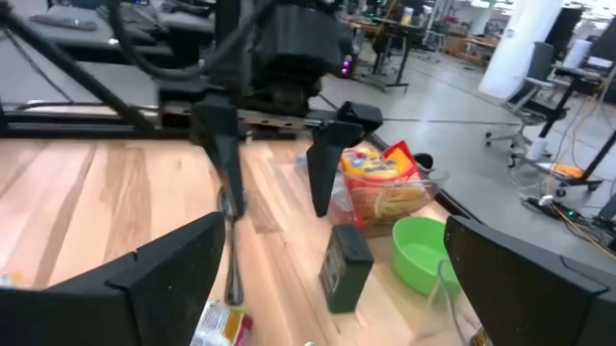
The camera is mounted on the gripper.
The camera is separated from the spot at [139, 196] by 451 mm.
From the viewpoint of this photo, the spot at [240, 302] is 332 mm away.
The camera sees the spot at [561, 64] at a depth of 2817 mm.
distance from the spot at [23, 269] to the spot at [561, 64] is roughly 3761 mm
